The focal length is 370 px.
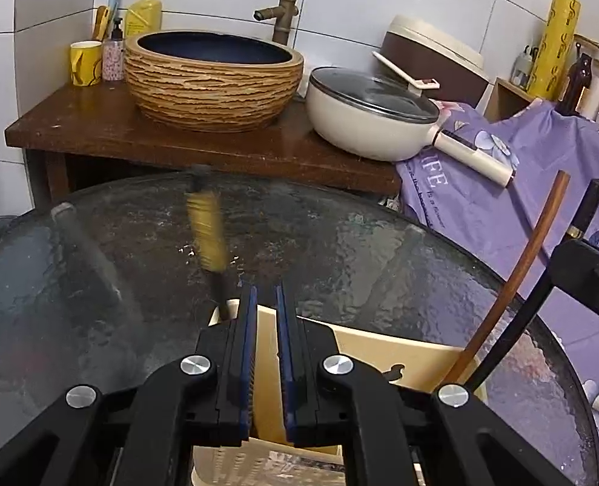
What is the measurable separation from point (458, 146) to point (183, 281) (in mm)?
561

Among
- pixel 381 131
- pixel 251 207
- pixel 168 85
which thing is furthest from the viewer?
pixel 381 131

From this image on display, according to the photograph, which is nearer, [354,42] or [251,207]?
[251,207]

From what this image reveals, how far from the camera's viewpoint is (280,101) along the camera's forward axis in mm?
678

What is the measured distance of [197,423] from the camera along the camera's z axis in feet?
0.23

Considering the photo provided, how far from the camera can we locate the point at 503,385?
0.36 metres

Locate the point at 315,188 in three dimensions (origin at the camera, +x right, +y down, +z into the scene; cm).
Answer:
(2.7, -8.8, 59.8)

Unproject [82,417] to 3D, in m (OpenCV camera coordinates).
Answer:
(-0.043, 0.037, 0.060)

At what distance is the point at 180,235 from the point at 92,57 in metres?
0.63

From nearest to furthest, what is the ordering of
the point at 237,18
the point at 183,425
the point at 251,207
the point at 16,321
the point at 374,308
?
the point at 183,425 < the point at 16,321 < the point at 374,308 < the point at 251,207 < the point at 237,18

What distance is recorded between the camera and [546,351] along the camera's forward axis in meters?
0.41

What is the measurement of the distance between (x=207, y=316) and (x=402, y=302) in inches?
8.96

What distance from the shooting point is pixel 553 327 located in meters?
0.59

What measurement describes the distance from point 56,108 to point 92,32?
1.133 ft

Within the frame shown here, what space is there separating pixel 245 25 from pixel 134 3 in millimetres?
310

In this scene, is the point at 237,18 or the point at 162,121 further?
the point at 237,18

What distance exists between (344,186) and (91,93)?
0.62 meters

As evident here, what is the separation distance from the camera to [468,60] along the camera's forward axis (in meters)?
0.79

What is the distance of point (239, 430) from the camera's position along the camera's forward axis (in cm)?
6.9

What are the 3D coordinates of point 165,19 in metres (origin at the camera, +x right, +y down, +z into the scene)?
(-0.359, -0.600, 0.826)

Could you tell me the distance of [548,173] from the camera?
0.75 meters

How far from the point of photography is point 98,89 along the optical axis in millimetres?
740

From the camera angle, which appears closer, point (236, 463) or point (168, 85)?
point (236, 463)
